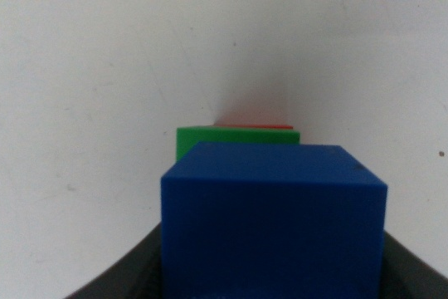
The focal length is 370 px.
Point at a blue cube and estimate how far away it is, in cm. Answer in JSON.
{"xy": [273, 207], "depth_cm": 9.3}
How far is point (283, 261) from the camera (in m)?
0.10
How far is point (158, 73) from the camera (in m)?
0.25
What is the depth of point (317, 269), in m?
0.10
